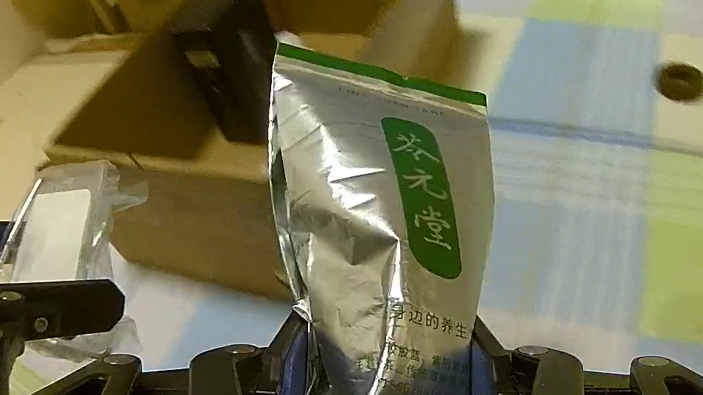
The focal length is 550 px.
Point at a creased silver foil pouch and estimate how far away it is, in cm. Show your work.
Position in the image: (379, 158)
Opposite edges: (284, 260), (485, 263)
Size in pixels = sqrt((485 - 284)**2 + (263 - 260)**2) = 201 px
True size ~ 4.9 cm
Depth = focal length * true size / size in pixels = 550 * 4.9 / 201 = 13.4 cm
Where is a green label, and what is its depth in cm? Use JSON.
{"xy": [432, 234], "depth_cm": 12.8}
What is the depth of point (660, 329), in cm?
30.7
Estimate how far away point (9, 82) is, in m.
1.431
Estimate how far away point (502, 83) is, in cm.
49.5
